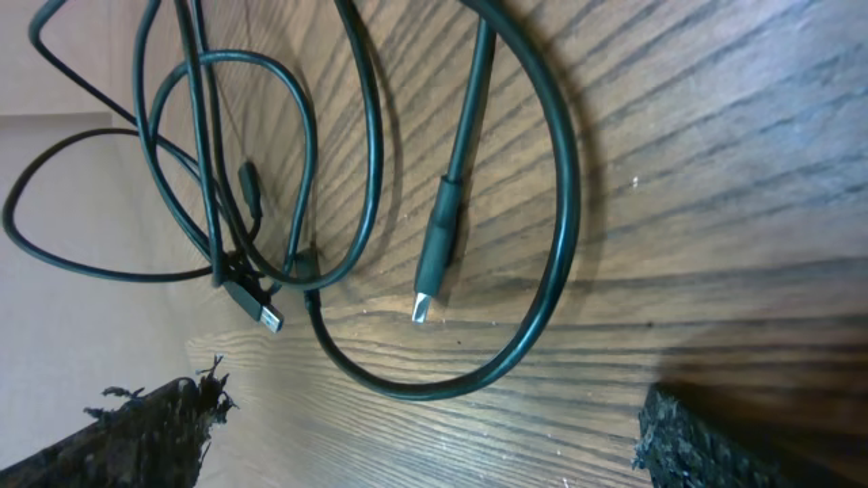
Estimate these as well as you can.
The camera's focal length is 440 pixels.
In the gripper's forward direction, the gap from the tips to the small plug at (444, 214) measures 0.05 m.
